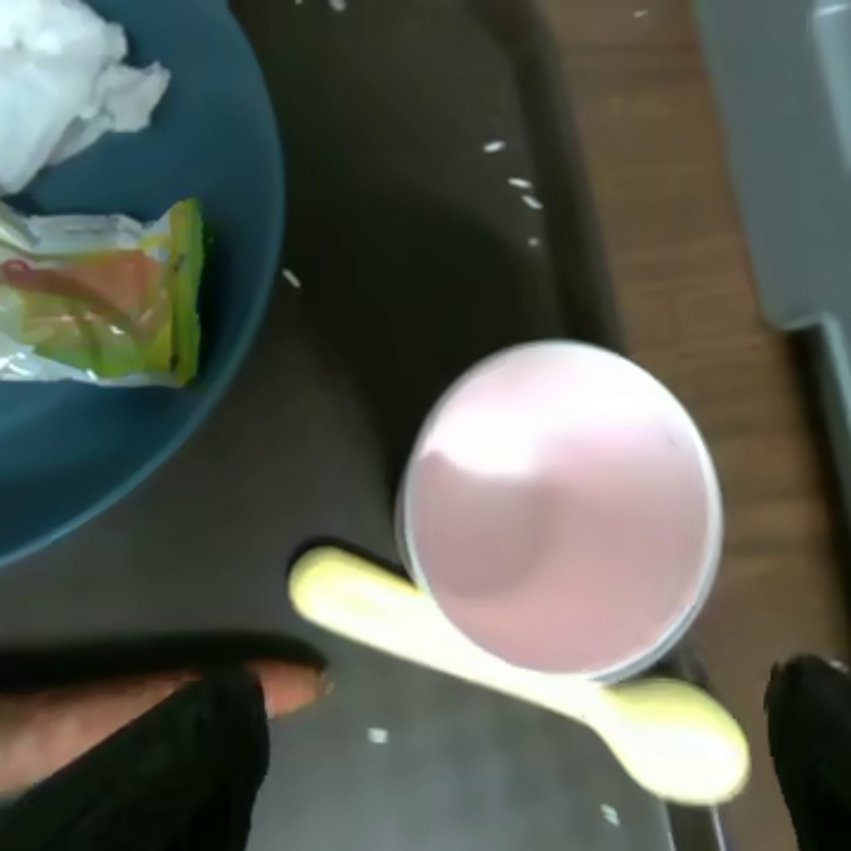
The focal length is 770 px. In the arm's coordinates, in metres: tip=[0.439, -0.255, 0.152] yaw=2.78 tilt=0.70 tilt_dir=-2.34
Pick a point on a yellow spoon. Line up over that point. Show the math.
Yellow spoon: pixel (672, 733)
Where the gripper would land: (356, 619)
Gap right in the image ≈ 0.098 m
Gap up in the image ≈ -0.036 m
Image right, in the arm's axes = (cos(yaw), sin(yaw)) = (cos(2.78), sin(2.78)) = (-0.935, 0.354)
Image up, in the arm's axes = (-sin(yaw), cos(yaw)) = (-0.354, -0.935)
Move = gap right × image right + gap up × image up = 0.098 × (-0.935, 0.354) + (-0.036) × (-0.354, -0.935) = (-0.079, 0.068) m
Goal = tip + move = (0.439, -0.255) + (-0.079, 0.068) = (0.360, -0.187) m
Distance to move = √((-0.079)² + 0.068²) = 0.104 m
Lined up already (within 0.02 m)? 0.104 ≥ 0.02, so no
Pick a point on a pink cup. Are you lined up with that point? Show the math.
Pink cup: pixel (561, 495)
Where the gripper would land: (356, 619)
Gap right in the image ≈ 0.049 m
Gap up in the image ≈ 0.035 m
Image right, in the arm's axes = (cos(yaw), sin(yaw)) = (cos(2.78), sin(2.78)) = (-0.935, 0.354)
Image up, in the arm's axes = (-sin(yaw), cos(yaw)) = (-0.354, -0.935)
Move = gap right × image right + gap up × image up = 0.049 × (-0.935, 0.354) + 0.035 × (-0.354, -0.935) = (-0.058, -0.015) m
Goal = tip + move = (0.439, -0.255) + (-0.058, -0.015) = (0.381, -0.270) m
Distance to move = √((-0.058)² + (-0.015)²) = 0.060 m
Lined up (within 0.02 m)? 0.060 ≥ 0.02, so no
